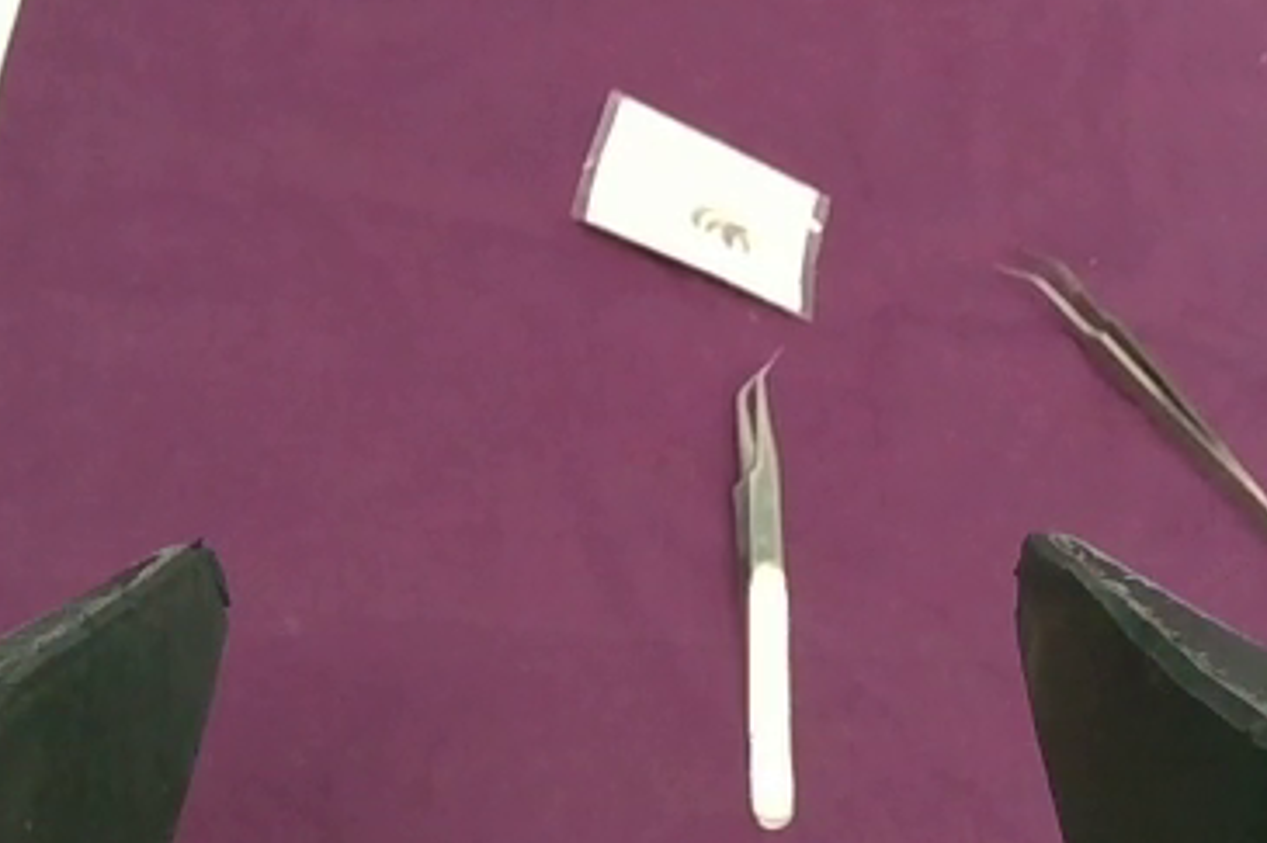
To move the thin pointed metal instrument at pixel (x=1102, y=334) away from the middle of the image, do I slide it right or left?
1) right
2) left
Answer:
1
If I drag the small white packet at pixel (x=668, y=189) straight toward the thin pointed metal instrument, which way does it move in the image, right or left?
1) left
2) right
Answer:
2
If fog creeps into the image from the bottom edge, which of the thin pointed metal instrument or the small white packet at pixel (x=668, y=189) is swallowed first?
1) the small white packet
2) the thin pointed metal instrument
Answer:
2
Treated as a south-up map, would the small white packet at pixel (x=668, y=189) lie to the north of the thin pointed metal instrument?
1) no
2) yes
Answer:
1
